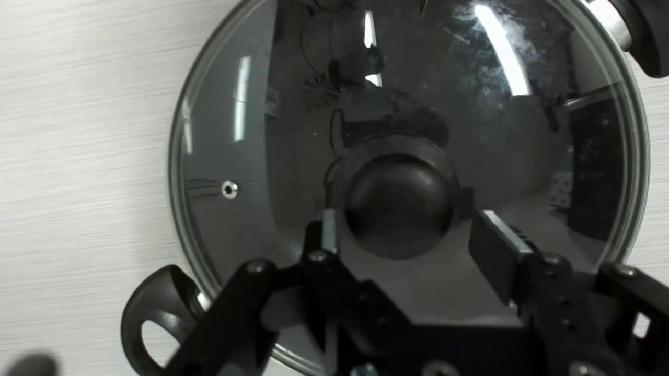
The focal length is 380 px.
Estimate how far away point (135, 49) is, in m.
0.318
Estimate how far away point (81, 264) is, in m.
0.362
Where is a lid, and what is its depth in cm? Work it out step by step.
Location: (407, 113)
Opposite edges: (170, 161), (647, 161)
Apparent size = 647 - 170 = 477 px
Physical size ~ 26.2 cm
Distance from the camera = focal length * physical size / apparent size = 380 * 26.2 / 477 = 20.9 cm
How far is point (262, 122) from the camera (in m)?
0.214
